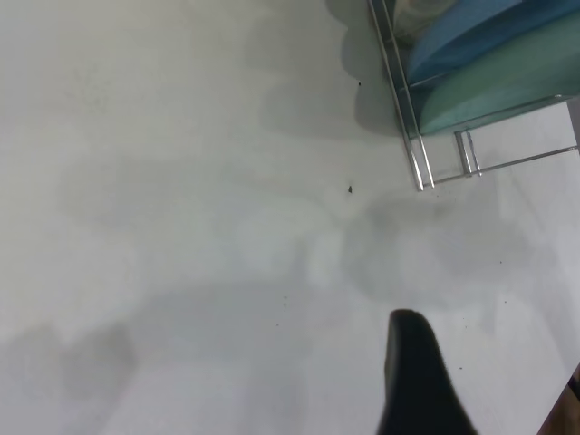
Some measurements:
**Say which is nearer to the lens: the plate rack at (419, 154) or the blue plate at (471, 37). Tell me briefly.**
The blue plate, it seems.

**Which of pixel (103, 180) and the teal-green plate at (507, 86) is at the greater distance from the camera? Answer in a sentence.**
My answer is the teal-green plate at (507, 86).

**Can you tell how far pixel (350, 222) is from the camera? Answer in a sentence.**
Pixel (350, 222) sits about 33.6 centimetres away.

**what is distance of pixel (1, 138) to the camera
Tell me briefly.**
Depth: 20.8 centimetres.

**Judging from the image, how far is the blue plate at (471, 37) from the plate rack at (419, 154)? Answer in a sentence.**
My estimate is 10.8 centimetres.

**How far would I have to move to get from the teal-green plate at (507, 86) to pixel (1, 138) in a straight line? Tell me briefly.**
25.0 centimetres

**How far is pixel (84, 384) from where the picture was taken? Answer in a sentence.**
It's 21.6 centimetres away.

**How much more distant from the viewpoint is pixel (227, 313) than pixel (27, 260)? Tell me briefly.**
5.7 centimetres more distance.

